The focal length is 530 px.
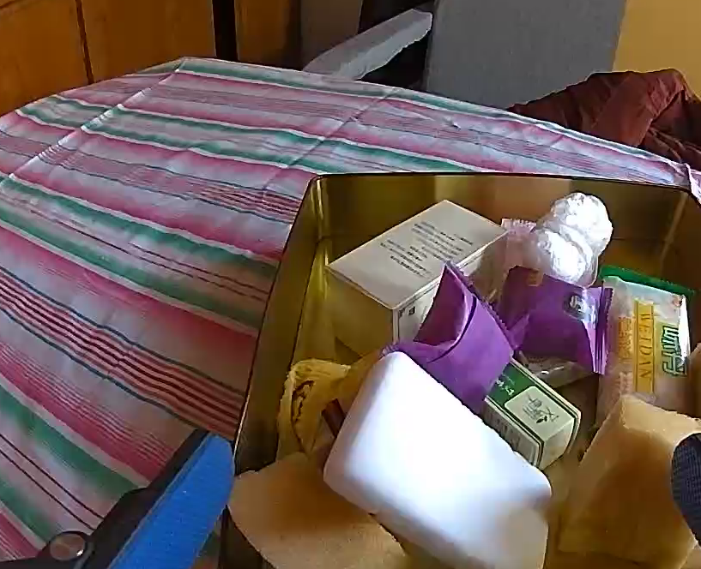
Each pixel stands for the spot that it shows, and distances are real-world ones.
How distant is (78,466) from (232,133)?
15.10 inches

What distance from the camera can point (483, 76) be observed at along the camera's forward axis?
3.255ft

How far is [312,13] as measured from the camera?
1.39 metres

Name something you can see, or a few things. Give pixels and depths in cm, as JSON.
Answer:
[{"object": "white crumpled plastic wad", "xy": [571, 228], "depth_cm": 27.4}, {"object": "cream cardboard box", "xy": [402, 262], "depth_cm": 27.4}, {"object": "white rounded rectangular block", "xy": [445, 476], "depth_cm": 16.6}, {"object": "yellow-and-green printed snack wrapper", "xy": [643, 346], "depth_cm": 24.1}, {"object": "small green-and-white carton", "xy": [532, 416], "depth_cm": 21.4}]

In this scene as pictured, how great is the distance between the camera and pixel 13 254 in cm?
39.7

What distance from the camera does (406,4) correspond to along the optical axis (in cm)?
105.4

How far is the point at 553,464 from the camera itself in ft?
0.74

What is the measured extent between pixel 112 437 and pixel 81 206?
0.27 meters

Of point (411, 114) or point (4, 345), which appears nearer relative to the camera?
point (4, 345)

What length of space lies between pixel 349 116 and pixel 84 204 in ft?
0.94

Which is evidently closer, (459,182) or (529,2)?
(459,182)

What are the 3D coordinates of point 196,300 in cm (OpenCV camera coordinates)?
(-10.4, 1.1, 34.4)

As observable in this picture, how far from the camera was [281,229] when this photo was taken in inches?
15.62

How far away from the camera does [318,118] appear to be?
0.54m

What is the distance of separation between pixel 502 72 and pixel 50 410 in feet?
3.22

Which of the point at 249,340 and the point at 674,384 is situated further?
the point at 249,340

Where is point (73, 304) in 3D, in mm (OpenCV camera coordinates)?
(-204, 15, 346)

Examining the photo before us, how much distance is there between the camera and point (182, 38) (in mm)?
1031
